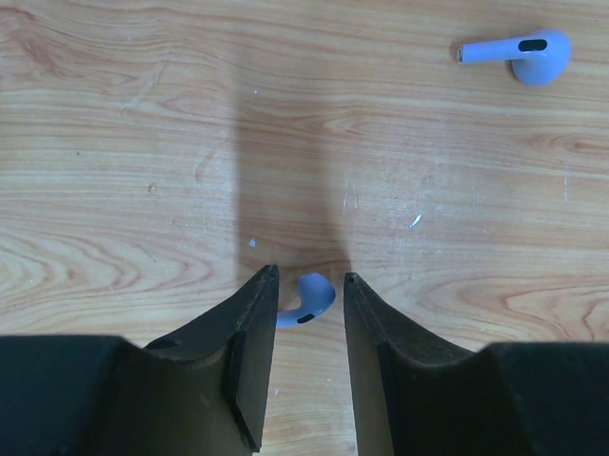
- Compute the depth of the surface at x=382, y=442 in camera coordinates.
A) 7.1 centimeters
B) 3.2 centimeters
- A)
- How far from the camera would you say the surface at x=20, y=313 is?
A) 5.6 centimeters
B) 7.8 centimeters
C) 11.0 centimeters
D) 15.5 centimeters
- D)
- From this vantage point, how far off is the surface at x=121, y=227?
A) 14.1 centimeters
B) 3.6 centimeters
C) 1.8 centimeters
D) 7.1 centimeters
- A)
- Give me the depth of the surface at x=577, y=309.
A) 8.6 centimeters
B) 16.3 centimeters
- B)
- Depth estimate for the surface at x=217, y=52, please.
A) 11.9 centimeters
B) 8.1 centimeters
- A)
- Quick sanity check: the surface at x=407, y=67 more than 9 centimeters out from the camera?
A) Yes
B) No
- A)
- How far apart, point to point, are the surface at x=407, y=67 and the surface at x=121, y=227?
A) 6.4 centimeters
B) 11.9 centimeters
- B)
